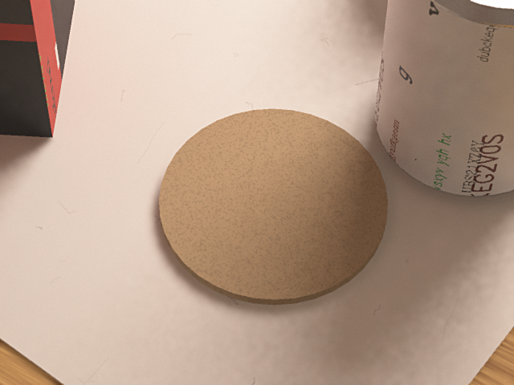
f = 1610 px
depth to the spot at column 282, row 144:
63cm
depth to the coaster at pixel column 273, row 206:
61cm
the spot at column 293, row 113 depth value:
63cm
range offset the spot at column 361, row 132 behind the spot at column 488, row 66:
9cm
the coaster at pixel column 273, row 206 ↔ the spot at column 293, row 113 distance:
4cm
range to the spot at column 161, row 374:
57cm
